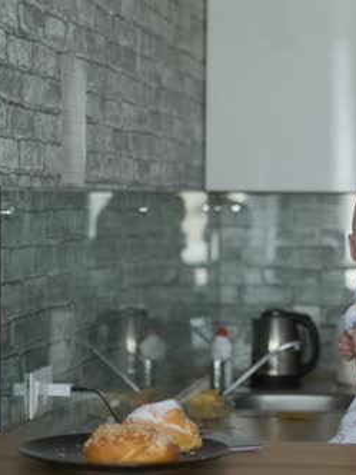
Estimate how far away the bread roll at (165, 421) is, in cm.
151.7
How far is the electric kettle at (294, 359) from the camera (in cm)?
387.3
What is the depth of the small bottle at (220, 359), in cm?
382.4
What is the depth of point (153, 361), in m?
3.29
